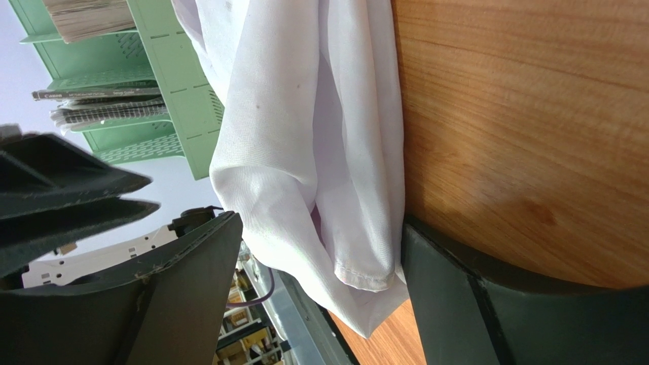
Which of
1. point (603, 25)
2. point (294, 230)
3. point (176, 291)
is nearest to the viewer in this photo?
point (603, 25)

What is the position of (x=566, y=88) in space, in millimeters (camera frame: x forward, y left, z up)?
(72, -55, 21)

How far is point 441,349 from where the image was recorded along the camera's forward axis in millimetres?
98

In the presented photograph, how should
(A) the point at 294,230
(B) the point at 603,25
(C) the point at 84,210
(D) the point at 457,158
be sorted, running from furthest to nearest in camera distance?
1. (C) the point at 84,210
2. (A) the point at 294,230
3. (D) the point at 457,158
4. (B) the point at 603,25

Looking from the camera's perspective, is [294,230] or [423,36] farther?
[294,230]

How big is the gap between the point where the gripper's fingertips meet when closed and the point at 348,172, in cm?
3.0

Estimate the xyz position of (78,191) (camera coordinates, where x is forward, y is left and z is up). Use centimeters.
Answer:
(14.4, 10.7, -0.5)

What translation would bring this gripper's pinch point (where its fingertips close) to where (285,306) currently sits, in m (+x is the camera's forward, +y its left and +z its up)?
(0.519, 0.072, -0.240)

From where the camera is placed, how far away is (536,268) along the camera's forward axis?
0.310 feet

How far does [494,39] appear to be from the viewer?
0.274 feet

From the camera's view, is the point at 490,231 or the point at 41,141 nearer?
the point at 490,231

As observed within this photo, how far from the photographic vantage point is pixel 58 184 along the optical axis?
0.499ft

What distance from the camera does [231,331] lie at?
4.243m

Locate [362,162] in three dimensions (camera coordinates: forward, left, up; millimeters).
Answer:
(122, -16, 7)

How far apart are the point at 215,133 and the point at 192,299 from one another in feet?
1.650

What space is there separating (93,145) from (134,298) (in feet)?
2.582

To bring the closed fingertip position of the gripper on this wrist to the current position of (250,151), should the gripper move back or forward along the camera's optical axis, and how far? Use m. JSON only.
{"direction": "back", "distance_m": 0.021}

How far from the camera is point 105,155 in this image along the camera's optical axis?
2.269ft

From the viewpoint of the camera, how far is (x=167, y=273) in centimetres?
8.2

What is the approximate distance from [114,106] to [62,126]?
0.275 ft

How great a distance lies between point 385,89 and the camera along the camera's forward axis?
0.121 metres

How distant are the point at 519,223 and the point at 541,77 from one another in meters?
0.042

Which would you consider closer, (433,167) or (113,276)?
(113,276)

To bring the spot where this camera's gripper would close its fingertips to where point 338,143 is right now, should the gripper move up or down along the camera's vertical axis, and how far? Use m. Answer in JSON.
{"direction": "up", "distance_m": 0.032}

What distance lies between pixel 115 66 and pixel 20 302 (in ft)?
2.458

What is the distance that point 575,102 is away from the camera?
2.81 inches

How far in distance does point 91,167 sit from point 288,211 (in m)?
0.112
